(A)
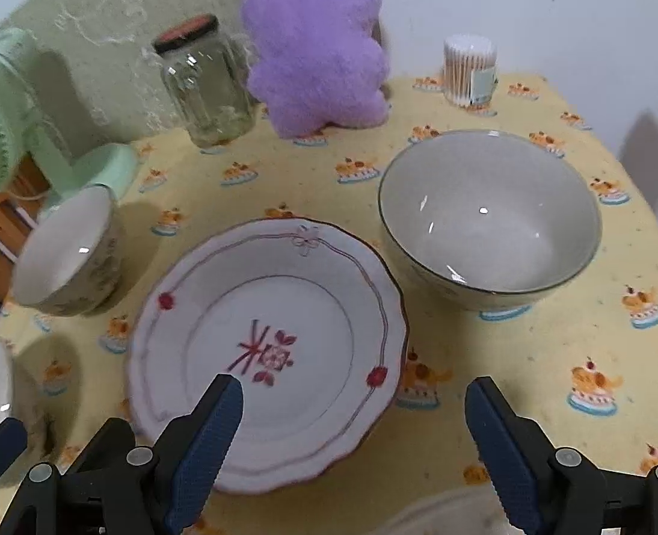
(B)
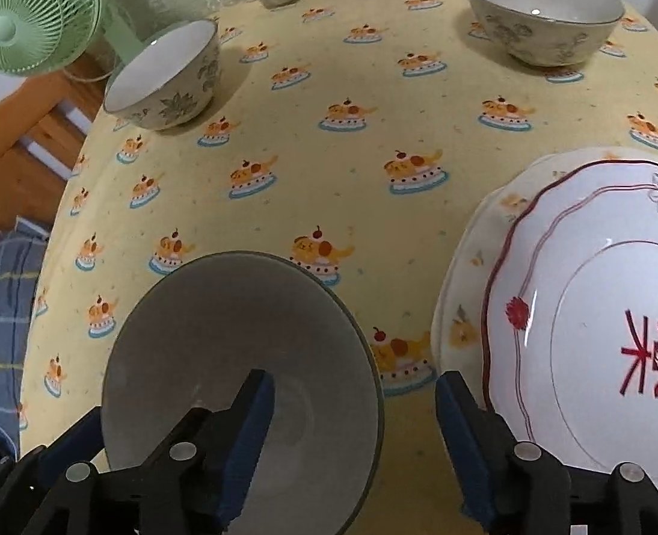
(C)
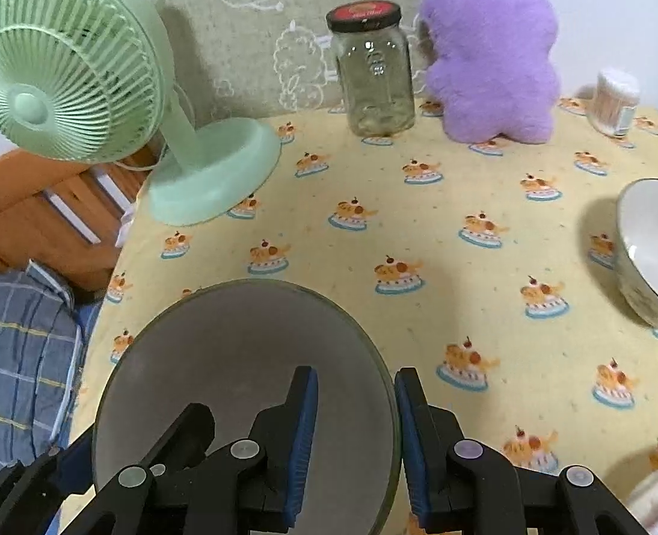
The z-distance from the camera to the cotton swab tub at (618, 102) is 28.6 centimeters.
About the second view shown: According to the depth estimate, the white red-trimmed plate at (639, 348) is 12.0 centimeters from the camera.
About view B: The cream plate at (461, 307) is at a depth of 14.0 centimeters.
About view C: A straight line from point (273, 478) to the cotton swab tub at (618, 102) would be 45.5 centimeters long.
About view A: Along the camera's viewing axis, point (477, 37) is 32.2 centimeters out.
